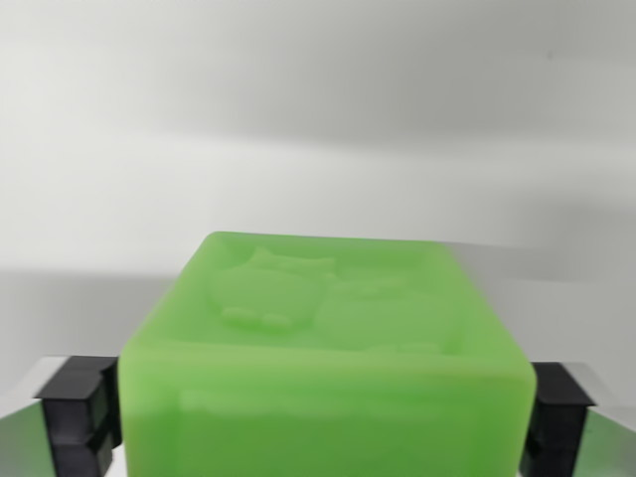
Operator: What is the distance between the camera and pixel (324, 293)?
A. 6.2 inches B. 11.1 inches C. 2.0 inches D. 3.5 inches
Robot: D. 3.5 inches
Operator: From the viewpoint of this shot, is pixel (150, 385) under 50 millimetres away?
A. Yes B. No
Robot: B. No
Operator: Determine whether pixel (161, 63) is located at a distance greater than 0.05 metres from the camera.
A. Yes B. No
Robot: A. Yes
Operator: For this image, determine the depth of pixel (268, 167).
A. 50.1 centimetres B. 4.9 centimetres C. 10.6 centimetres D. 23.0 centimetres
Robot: C. 10.6 centimetres
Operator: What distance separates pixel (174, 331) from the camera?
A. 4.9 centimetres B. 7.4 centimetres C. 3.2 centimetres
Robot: B. 7.4 centimetres
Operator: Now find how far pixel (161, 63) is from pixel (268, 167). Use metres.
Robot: 0.029 metres
